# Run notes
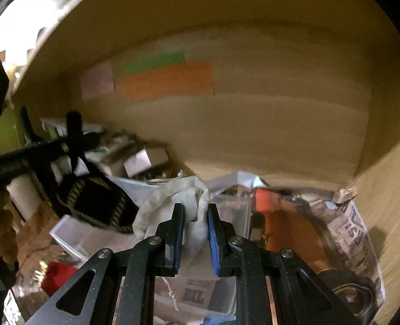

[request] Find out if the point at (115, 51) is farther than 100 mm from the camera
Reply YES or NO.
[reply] YES
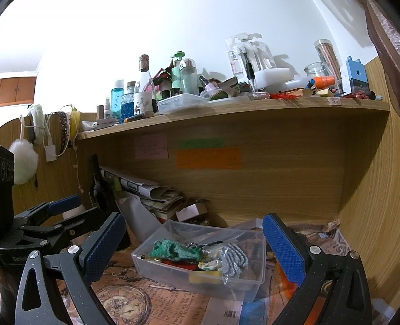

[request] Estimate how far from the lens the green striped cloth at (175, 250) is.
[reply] Along the camera's viewing axis, the green striped cloth at (175, 250) is 296 mm out.
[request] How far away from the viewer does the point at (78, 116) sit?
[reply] From where the picture was taken, the point at (78, 116) is about 397 mm away.
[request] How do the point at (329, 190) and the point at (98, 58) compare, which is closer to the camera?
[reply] Weighing the point at (329, 190) against the point at (98, 58) for camera distance, the nearer is the point at (329, 190).
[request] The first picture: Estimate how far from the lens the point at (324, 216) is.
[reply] Relative to the camera, the point at (324, 216) sits at a depth of 247 mm.
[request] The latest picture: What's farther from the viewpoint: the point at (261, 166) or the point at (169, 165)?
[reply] Seen from the camera, of the point at (261, 166) and the point at (169, 165) the further one is the point at (169, 165).
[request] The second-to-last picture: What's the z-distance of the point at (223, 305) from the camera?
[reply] By my estimate, the point at (223, 305) is 145 mm from the camera.
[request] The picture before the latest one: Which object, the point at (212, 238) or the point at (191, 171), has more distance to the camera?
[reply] Ranking the point at (212, 238) and the point at (191, 171) by depth, the farther comes out as the point at (191, 171).
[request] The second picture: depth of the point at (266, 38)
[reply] From where the picture was taken, the point at (266, 38) is about 361 mm away.
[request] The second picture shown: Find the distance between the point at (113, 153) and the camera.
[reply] Along the camera's viewing axis, the point at (113, 153) is 582 mm out.
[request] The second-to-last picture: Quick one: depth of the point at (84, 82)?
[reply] The depth at the point at (84, 82) is 344 mm.
